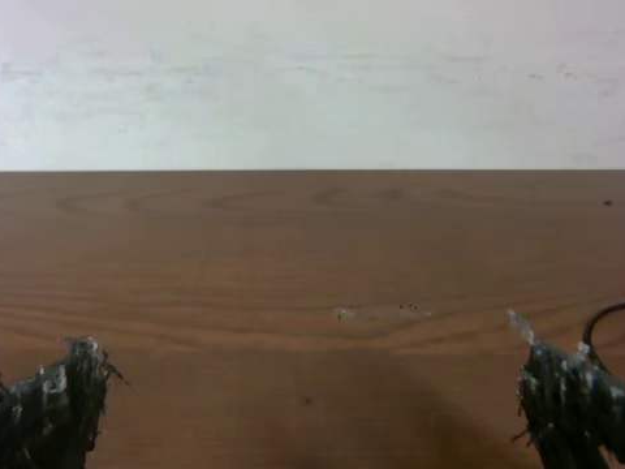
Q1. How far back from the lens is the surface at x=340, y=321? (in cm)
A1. The depth is 35.2 cm.

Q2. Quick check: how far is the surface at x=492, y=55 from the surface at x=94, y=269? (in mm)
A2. About 533 mm.

